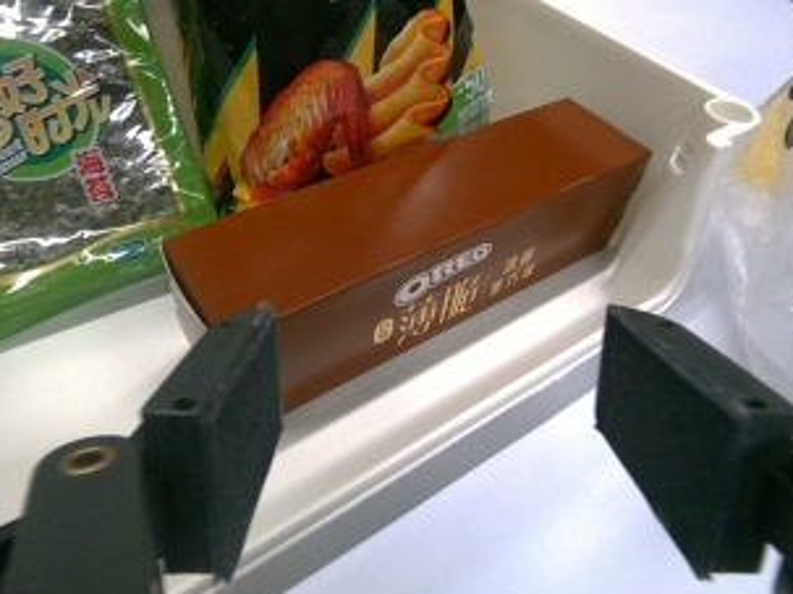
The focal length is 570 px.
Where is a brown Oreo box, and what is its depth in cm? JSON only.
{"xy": [396, 247], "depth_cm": 18.0}
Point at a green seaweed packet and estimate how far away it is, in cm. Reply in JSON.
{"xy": [1, 111], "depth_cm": 19.9}
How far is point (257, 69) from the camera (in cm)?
18.2
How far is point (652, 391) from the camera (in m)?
0.08
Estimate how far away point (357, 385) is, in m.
0.21
